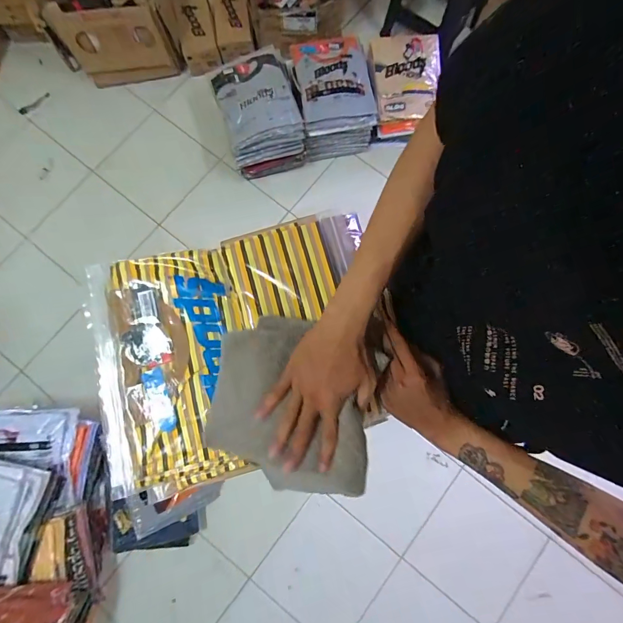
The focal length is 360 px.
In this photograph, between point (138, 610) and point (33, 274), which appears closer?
point (138, 610)

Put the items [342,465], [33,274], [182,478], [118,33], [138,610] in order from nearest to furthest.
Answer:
1. [342,465]
2. [182,478]
3. [138,610]
4. [118,33]
5. [33,274]

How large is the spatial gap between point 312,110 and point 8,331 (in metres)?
1.510

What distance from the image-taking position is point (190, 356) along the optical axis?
0.484 metres

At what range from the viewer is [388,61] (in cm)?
141.8

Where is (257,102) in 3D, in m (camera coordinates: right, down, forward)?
(-0.201, -0.785, 1.333)

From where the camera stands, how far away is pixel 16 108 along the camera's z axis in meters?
1.662

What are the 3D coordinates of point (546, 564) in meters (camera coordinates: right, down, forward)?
(0.932, 1.005, 1.407)

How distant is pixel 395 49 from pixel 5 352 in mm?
1954

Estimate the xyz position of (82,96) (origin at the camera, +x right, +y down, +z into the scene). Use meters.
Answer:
(-1.145, -1.074, 1.808)

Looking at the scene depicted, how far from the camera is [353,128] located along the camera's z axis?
4.575ft

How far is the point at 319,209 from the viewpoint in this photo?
62.24 inches

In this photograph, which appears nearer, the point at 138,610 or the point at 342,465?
the point at 342,465

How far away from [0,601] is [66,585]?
0.161 meters

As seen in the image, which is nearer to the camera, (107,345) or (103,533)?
(107,345)

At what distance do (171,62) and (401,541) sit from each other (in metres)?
2.212

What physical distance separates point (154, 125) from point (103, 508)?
63.49 inches

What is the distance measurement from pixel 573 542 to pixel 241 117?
1.485 meters

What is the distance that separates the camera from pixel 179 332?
48.8cm

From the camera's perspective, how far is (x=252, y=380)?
1.471ft

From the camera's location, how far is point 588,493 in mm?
363

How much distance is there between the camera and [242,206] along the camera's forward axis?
5.030ft

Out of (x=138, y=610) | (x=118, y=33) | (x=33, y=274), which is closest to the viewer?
(x=138, y=610)
